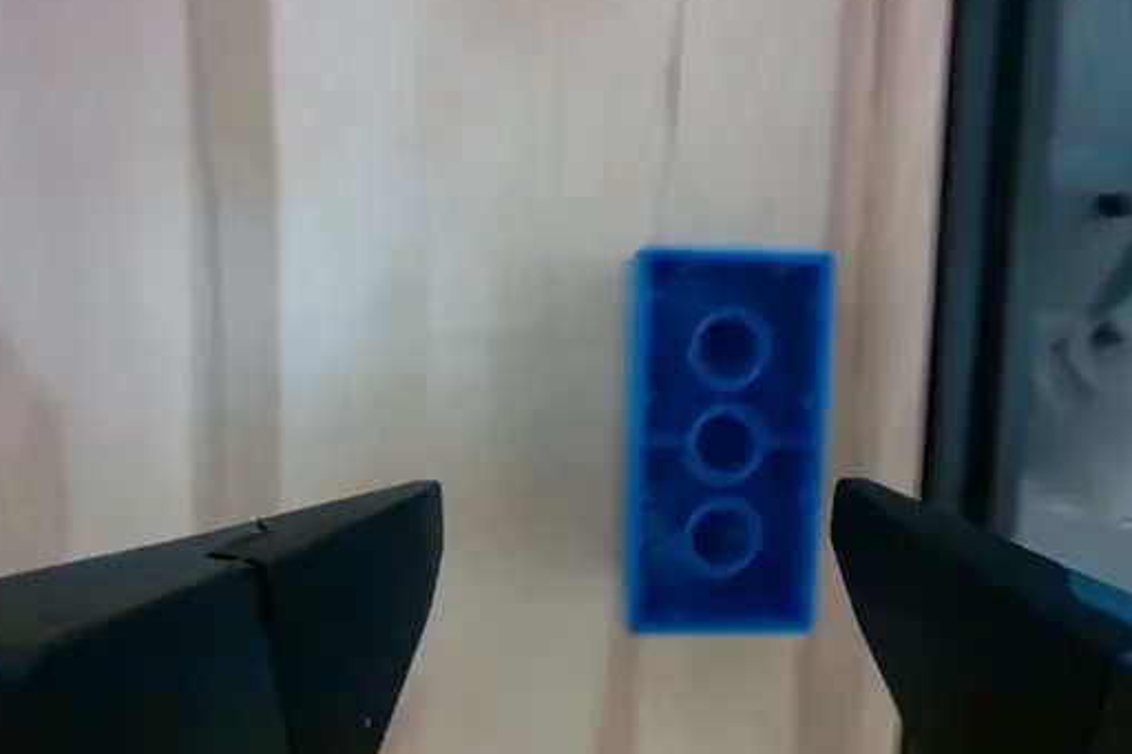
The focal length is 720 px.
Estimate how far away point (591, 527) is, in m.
0.14
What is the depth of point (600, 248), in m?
0.14
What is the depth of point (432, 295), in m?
0.14
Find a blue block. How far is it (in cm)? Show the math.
Position in the image: (732, 306)
Edge pixels: (722, 631), (733, 251)
Span in the image = √((733 - 722)² + (631 - 251)²) = 380 px
Real span ≈ 6.6 cm
Depth = focal length · real span / span in the image = 720 · 6.6 / 380 = 12.5 cm
